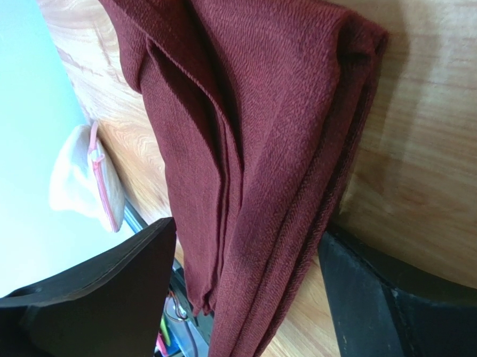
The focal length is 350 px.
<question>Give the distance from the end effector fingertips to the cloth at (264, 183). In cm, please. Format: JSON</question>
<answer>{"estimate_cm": 3}</answer>
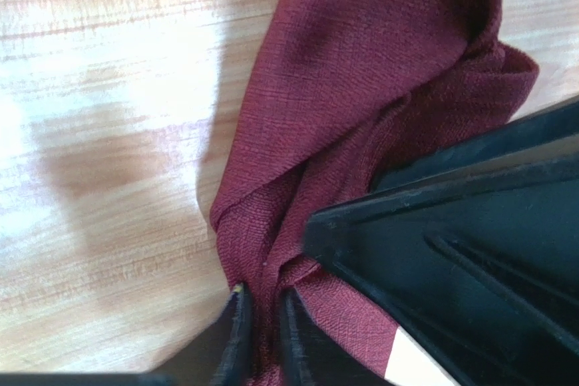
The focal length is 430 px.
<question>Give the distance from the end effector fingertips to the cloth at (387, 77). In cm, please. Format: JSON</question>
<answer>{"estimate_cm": 8}</answer>
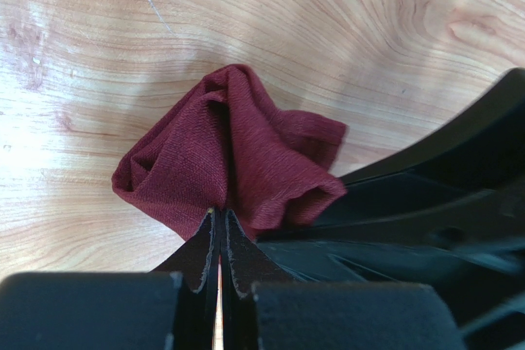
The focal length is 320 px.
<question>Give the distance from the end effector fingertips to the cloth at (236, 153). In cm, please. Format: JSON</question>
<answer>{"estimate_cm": 3}</answer>
